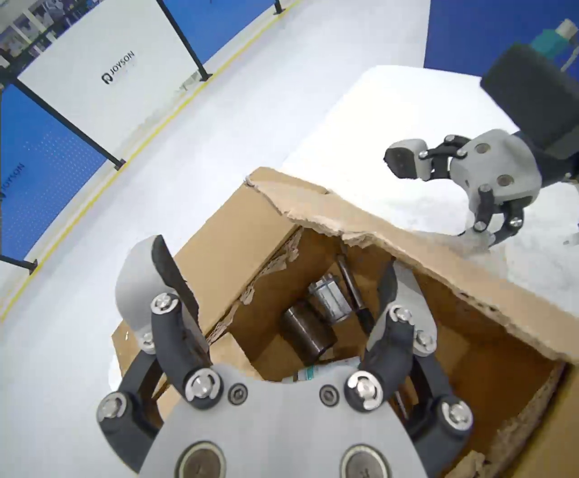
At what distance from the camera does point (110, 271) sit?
1575 mm

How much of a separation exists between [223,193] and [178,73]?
1892mm

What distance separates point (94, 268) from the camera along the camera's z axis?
1662 millimetres

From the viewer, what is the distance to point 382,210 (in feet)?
1.240

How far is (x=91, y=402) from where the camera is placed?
3.857ft

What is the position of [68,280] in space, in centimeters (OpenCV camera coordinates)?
(-178.1, 31.3, 171.9)

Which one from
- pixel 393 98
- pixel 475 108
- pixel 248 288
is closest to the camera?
pixel 248 288

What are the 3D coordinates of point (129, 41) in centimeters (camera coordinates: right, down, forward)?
(-143.7, -191.1, 186.9)

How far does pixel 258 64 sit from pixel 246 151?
4.382ft

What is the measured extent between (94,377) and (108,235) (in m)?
1.084

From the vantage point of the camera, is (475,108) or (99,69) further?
(99,69)

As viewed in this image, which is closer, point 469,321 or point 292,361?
point 469,321

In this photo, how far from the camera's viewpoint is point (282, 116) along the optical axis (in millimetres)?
1677

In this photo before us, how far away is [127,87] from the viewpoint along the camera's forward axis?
203.9 cm

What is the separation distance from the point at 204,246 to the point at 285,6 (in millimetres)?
4158

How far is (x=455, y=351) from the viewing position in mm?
260

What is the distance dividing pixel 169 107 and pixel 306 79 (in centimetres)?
161.5

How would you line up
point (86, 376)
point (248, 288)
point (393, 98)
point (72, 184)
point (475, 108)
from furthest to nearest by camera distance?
point (72, 184), point (86, 376), point (393, 98), point (475, 108), point (248, 288)

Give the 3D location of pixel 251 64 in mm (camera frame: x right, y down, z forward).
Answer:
(-316, -1952, 2280)

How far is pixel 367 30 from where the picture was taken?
73.94 inches

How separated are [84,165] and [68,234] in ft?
2.328

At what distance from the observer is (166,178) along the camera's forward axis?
1847mm

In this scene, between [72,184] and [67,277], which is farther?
[72,184]
